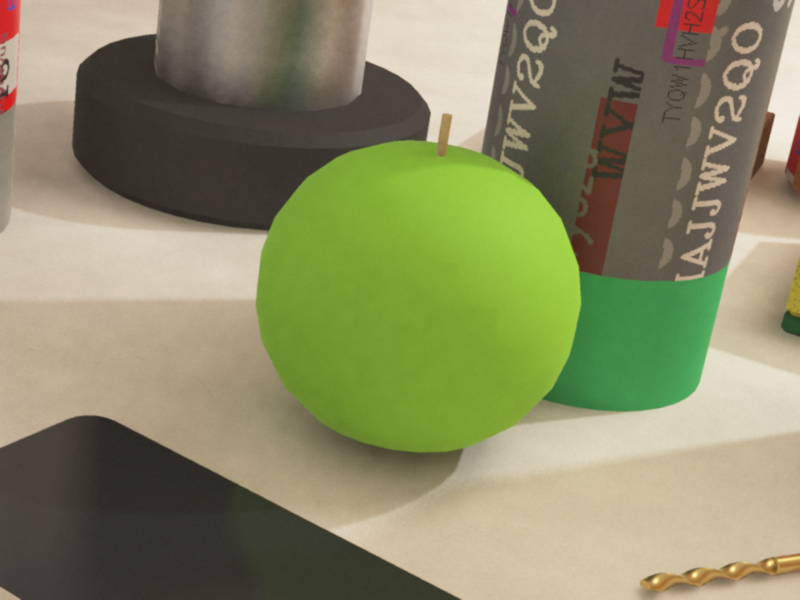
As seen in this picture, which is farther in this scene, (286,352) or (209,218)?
(209,218)

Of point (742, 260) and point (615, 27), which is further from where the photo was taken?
point (742, 260)

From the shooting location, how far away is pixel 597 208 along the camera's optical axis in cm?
40.7

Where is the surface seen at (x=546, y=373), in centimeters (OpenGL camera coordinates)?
(3.5, -1.8, -37.1)

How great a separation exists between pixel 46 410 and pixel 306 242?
0.268 ft

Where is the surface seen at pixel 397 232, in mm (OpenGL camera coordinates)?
(0, 15, -353)

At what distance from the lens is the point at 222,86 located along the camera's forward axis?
0.52m

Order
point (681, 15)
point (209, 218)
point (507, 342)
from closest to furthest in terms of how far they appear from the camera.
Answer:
point (507, 342) → point (681, 15) → point (209, 218)

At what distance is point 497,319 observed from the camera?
35.4 cm

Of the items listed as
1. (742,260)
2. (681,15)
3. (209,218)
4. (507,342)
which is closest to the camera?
(507,342)

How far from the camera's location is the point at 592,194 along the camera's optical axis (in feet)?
1.33

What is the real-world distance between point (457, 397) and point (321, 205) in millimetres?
56

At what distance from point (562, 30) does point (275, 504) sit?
0.474 ft

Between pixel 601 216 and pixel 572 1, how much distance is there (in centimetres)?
5.7

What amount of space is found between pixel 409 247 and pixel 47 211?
0.20 metres

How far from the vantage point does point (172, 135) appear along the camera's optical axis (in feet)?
1.65

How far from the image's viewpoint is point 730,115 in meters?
0.40

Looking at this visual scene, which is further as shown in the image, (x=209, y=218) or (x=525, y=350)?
(x=209, y=218)

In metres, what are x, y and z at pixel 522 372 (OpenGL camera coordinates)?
(0.029, -0.017, -0.363)

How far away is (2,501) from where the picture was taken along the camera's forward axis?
0.33 meters

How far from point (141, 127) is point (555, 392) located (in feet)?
0.56

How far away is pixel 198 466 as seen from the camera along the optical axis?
0.35m

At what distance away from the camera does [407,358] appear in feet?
1.15
